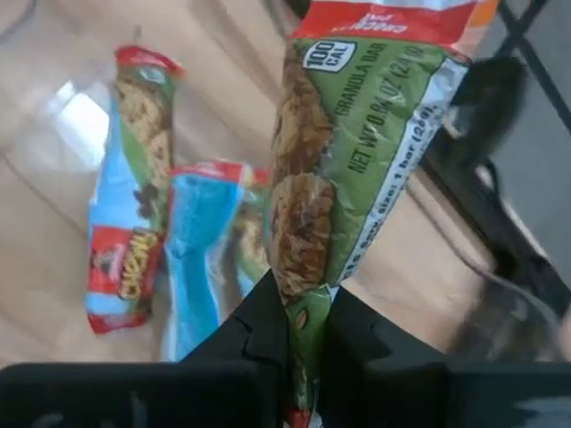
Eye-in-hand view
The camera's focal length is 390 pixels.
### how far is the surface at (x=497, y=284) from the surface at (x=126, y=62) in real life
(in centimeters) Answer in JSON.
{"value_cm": 32.0}

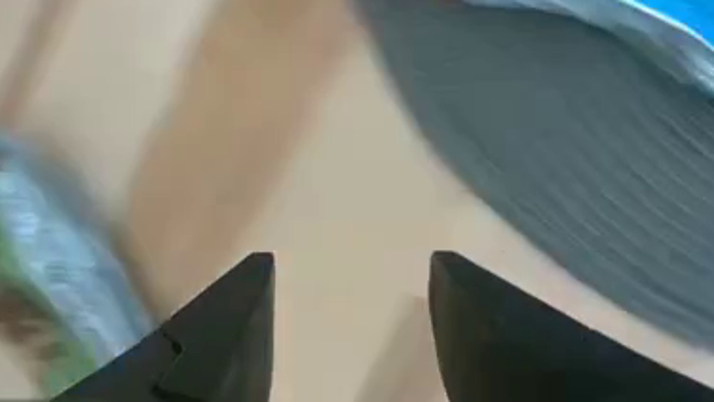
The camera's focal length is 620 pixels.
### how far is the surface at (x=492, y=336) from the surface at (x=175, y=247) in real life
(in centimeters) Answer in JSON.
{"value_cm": 11.8}

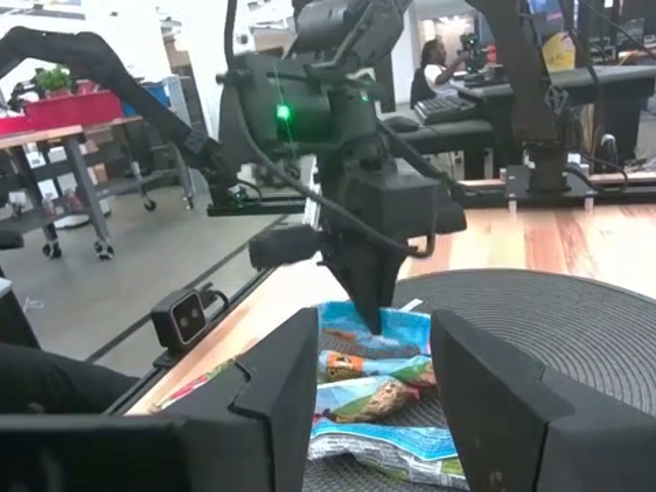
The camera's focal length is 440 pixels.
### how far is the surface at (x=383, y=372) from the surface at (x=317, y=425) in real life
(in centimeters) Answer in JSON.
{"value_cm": 6.3}

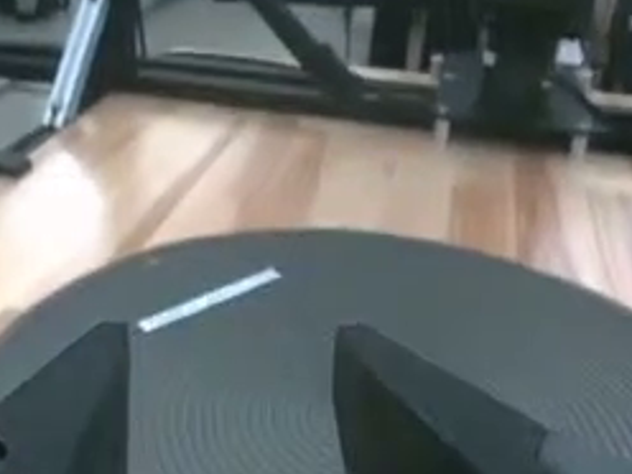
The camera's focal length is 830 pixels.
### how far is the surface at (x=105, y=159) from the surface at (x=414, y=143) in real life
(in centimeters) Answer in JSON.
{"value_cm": 26.0}

